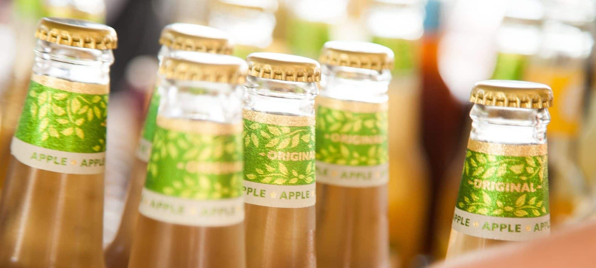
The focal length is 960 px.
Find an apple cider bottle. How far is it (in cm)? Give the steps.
Location: (503, 167)
Edges: (487, 246), (518, 81)
Span in pixels = √((518 − 487)² + (246 − 81)²) = 168 px
Physical span ≈ 7.1 cm
Distance from the camera = focal length × physical span ÷ span in pixels = 960 × 7.1 ÷ 168 = 40.6 cm
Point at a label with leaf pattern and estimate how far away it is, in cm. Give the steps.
Location: (195, 174)
Edges: (190, 225), (199, 121)
Span in pixels = √((199 − 190)² + (225 − 121)²) = 104 px
Physical span ≈ 3.8 cm
Distance from the camera = focal length × physical span ÷ span in pixels = 960 × 3.8 ÷ 104 = 35.1 cm
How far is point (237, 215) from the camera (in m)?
0.361
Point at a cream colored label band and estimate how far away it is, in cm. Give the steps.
Location: (191, 209)
Edges: (139, 206), (244, 214)
Span in pixels = √((244 − 139)² + (214 − 206)²) = 105 px
Physical span ≈ 3.9 cm
Distance from the camera = focal length × physical span ÷ span in pixels = 960 × 3.9 ÷ 105 = 35.7 cm
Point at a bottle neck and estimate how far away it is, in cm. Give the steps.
Location: (199, 101)
Edges: (160, 97), (240, 105)
Span in pixels = √((240 − 160)² + (105 − 97)²) = 80 px
Physical span ≈ 2.9 cm
Distance from the camera = focal length × physical span ÷ span in pixels = 960 × 2.9 ÷ 80 = 34.8 cm
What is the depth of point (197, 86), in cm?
34.5
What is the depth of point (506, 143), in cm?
40.1
